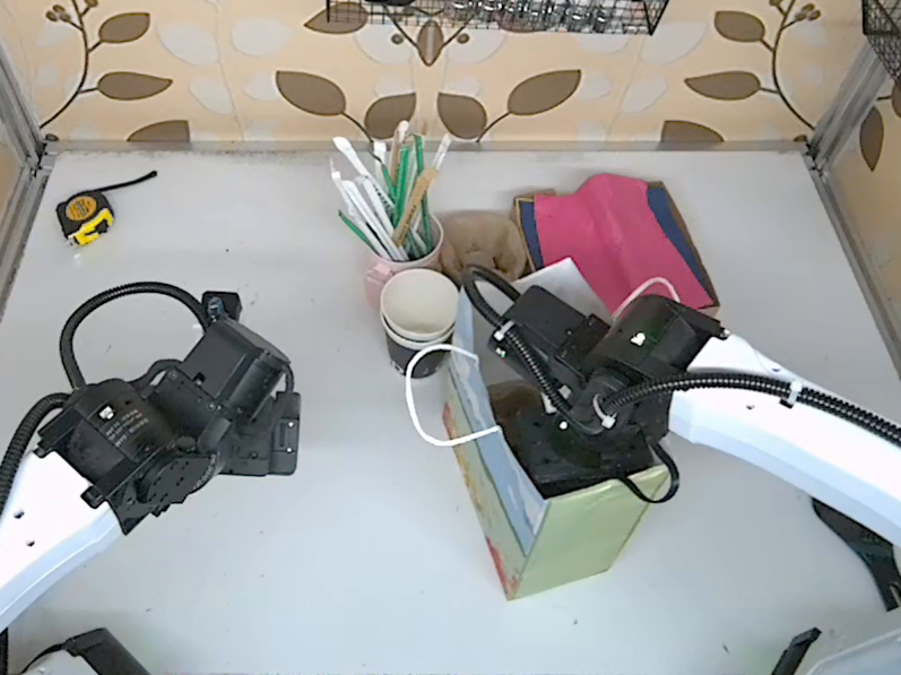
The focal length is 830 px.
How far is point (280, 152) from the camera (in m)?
1.223
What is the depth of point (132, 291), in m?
0.699
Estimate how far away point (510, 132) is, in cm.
124.3
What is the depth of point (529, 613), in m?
0.829
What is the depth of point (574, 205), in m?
1.100
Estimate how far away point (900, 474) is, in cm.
45.8
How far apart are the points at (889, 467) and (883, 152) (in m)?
0.833
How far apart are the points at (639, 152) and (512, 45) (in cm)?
27.1
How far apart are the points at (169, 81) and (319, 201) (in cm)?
39.0
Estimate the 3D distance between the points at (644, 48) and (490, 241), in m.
0.341
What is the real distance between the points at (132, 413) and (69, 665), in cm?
27.3
